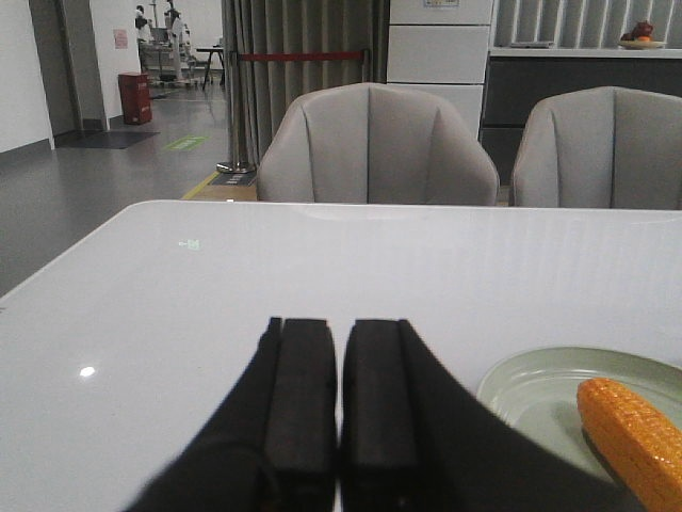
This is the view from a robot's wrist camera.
[request] How distant is the plate at (532, 380) from the spot at pixel (212, 363)?
[reply] approximately 26.8 centimetres
[request] How distant is the spot at pixel (433, 131) from the spot at pixel (354, 260)?
[reply] approximately 52.2 centimetres
[request] How distant is the spot at pixel (299, 420) from the spot at pixel (520, 374)?
[reply] approximately 36.7 centimetres
[request] How distant is the spot at pixel (110, 283) from the spot at pixel (470, 362)?
[reply] approximately 41.9 centimetres
[request] The spot at pixel (212, 363): more than 60 centimetres from the lens or not? Yes or no?
[reply] no
[request] What's the camera depth reading for the plate at (532, 380)?
[reply] approximately 40.8 centimetres
[request] what is distance of the spot at pixel (299, 420) to the camera
[reply] approximately 8.1 centimetres
[request] How far away does the spot at pixel (433, 131) sit from the point where this was shot?
[reply] approximately 110.2 centimetres
